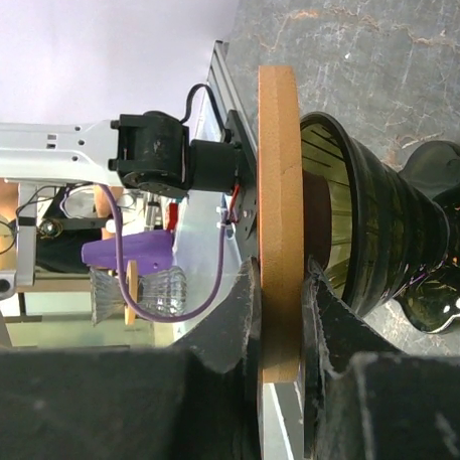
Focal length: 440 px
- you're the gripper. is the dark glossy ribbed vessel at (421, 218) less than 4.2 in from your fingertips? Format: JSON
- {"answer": true}
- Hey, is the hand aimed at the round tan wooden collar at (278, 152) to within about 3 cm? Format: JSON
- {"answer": false}
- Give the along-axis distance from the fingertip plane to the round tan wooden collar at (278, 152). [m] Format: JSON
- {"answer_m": 0.006}
